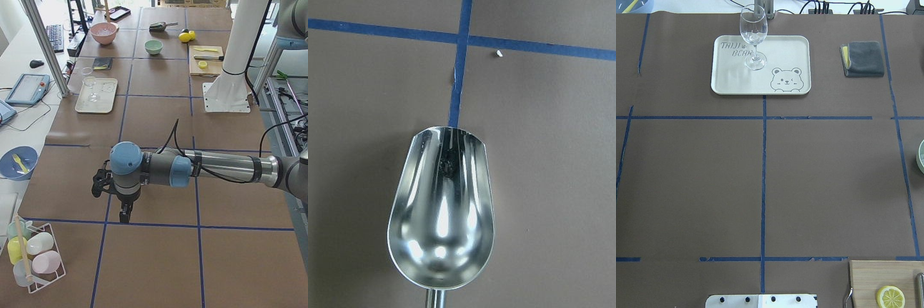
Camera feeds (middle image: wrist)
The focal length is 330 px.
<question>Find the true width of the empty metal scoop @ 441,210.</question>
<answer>Around 0.097 m.</answer>
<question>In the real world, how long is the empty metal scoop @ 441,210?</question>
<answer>Around 0.151 m.</answer>
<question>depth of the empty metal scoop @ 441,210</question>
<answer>Around 0.310 m.</answer>
